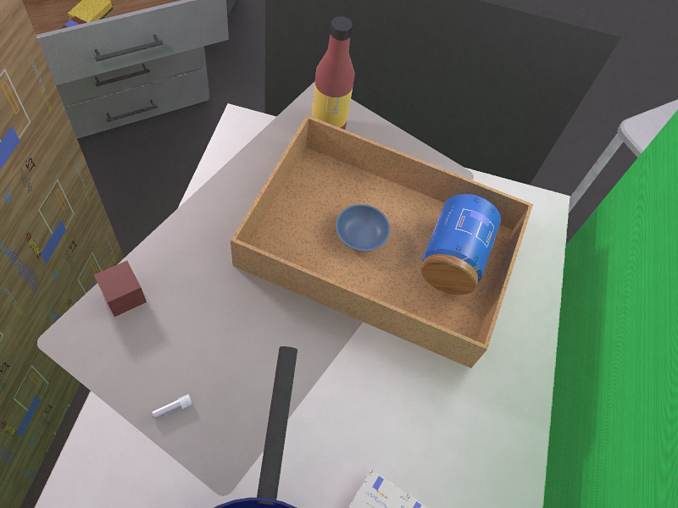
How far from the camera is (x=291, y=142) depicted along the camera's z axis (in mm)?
974

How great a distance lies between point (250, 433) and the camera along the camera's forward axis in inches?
32.46

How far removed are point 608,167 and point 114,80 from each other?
1729 millimetres

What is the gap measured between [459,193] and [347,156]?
194 mm

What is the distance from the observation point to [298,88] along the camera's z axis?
4.495 feet

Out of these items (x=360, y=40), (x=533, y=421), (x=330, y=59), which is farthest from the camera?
(x=360, y=40)

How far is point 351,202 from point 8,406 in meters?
0.910

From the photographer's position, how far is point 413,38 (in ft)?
3.880

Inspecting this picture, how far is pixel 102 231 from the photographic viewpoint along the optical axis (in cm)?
159.2

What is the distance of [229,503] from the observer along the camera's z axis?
673mm

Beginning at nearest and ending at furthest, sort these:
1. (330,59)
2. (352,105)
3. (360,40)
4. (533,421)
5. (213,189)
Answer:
(533,421) → (330,59) → (213,189) → (352,105) → (360,40)

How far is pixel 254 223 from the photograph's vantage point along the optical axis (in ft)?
3.095

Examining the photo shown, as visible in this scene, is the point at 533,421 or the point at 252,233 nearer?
the point at 533,421

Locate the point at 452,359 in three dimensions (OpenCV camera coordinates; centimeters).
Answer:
(16.2, 15.1, 90.2)

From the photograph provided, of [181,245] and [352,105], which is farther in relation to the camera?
[352,105]

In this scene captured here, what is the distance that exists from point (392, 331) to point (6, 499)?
1125 millimetres

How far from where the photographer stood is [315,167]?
1.046 m

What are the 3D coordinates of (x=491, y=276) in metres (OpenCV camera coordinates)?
(0.236, 0.035, 0.976)

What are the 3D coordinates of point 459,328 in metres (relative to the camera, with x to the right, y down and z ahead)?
(0.178, 0.110, 0.927)

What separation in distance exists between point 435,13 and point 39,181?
32.25 inches

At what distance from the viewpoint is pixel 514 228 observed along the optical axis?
40.11 inches

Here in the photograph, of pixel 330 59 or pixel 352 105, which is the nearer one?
pixel 330 59

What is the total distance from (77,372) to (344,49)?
22.95 inches
